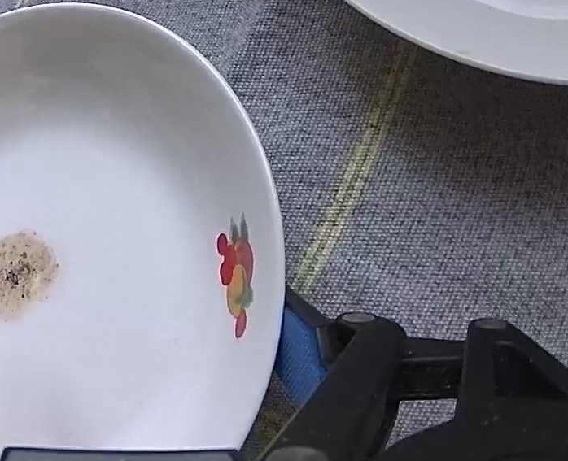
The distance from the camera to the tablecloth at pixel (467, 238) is 160 mm.
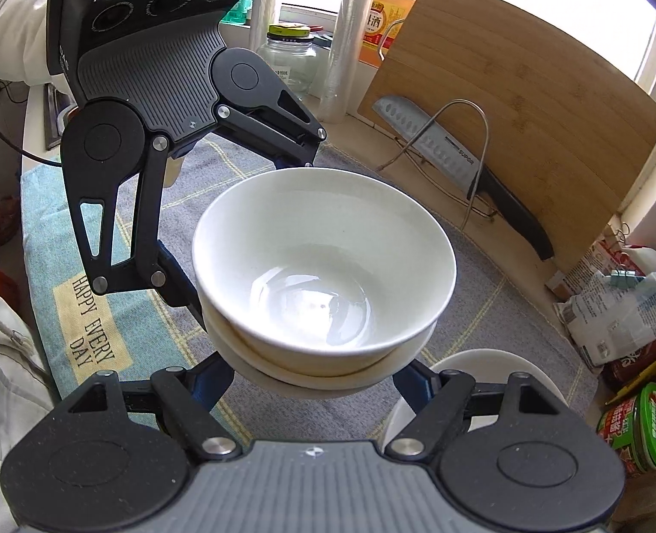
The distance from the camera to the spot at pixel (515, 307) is 311 mm.
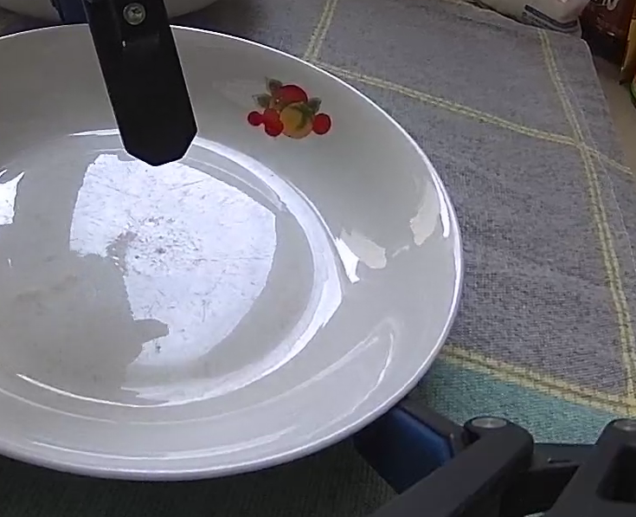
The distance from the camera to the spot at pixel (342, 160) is 198 mm.
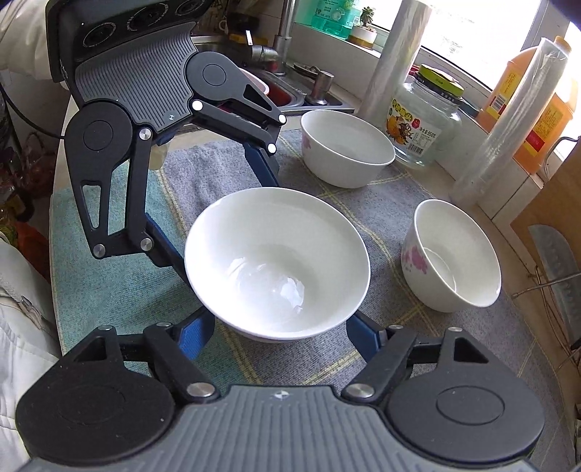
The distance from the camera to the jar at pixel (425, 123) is 299 mm.
